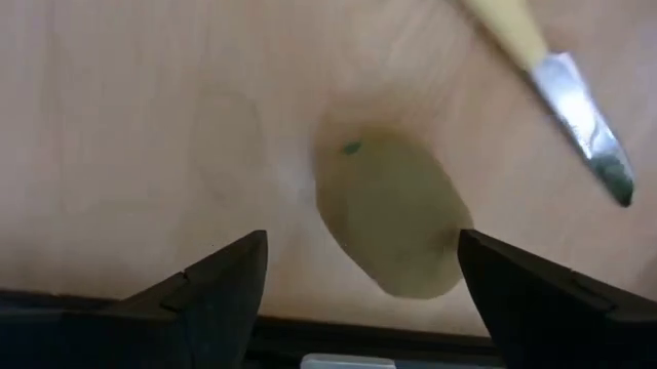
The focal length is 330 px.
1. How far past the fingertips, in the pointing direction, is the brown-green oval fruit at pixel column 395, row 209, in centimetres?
0.8 centimetres
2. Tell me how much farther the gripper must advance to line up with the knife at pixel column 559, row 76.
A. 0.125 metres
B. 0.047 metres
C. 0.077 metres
B.
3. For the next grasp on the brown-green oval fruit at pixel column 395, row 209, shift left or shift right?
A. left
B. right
B.
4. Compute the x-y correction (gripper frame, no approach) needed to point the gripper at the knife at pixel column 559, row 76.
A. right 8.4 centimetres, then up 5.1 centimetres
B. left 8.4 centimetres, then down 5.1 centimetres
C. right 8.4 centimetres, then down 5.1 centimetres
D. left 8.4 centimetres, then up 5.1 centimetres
A.
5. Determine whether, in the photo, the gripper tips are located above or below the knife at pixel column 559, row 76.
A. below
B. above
A.
